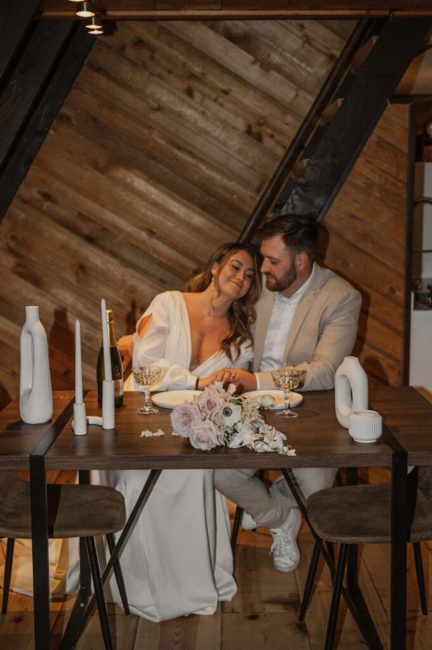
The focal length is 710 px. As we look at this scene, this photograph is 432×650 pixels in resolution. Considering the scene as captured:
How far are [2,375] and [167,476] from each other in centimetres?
242

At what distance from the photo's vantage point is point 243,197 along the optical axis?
4582 mm

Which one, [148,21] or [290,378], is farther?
[148,21]

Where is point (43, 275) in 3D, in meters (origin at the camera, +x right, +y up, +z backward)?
(-1.12, 0.32, -4.64)

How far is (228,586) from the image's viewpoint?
2.88m

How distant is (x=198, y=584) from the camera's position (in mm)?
2742

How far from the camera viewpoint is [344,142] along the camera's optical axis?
3768mm

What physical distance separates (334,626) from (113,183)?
10.1ft

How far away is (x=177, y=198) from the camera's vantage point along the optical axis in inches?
180

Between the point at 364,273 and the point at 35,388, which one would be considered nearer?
the point at 35,388

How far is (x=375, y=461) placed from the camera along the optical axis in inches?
82.0

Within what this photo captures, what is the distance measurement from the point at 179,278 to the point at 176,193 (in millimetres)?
550

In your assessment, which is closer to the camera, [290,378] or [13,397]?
[290,378]

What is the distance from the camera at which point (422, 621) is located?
2672 mm

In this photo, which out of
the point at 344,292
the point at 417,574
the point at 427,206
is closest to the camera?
the point at 417,574

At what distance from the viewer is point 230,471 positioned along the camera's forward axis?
289 cm

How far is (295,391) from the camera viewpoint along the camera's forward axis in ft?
9.37

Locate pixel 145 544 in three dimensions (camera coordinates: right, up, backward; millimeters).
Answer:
(-268, -835, -2717)

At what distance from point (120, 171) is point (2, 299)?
114 cm

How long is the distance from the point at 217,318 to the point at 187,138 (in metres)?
1.53

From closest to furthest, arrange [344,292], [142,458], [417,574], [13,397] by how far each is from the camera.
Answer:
[142,458]
[417,574]
[344,292]
[13,397]

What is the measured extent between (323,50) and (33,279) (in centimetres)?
233

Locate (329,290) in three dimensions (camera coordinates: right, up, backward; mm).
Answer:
(527, 161, -3312)
